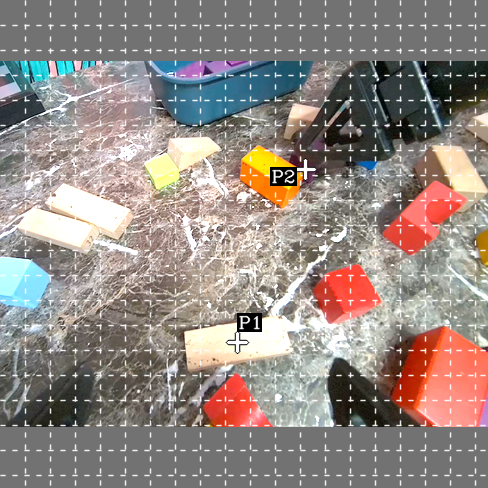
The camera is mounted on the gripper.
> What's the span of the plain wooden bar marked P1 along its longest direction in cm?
7.5
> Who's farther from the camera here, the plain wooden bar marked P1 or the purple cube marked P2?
purple cube
